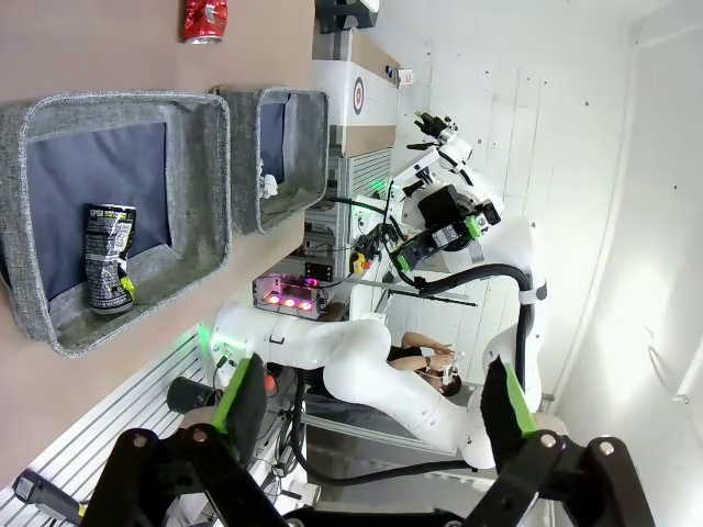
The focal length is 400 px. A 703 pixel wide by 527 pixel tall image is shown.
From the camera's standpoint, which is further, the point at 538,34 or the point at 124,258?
the point at 538,34

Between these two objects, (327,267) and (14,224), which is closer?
(14,224)

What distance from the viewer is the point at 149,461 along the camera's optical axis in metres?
0.081

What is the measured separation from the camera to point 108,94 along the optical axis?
10.61 inches

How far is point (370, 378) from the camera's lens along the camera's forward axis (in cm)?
77.1

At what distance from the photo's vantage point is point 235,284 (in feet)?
2.280

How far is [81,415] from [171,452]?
0.413 m

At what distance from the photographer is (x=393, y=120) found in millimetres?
2566

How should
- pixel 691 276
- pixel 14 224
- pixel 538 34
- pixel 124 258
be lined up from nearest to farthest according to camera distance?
pixel 14 224, pixel 124 258, pixel 691 276, pixel 538 34

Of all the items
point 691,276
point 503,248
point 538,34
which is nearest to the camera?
point 503,248

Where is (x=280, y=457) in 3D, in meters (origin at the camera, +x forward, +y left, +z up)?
(1.082, 0.225, -0.558)

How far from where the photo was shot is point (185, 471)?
0.280 ft

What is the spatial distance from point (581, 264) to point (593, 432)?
1474mm

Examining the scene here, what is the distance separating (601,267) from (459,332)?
1.477 m

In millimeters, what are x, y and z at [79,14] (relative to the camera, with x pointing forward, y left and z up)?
(267, 277, 255)

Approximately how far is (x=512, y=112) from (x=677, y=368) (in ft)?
7.652

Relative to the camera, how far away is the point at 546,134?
2.946m

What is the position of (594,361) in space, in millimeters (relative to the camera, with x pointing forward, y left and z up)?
(2952, -2058, -795)

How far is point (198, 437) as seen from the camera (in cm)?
9.2

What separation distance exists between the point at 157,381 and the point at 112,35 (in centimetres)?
63.3

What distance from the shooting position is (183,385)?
764 mm

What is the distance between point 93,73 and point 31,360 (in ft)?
0.990
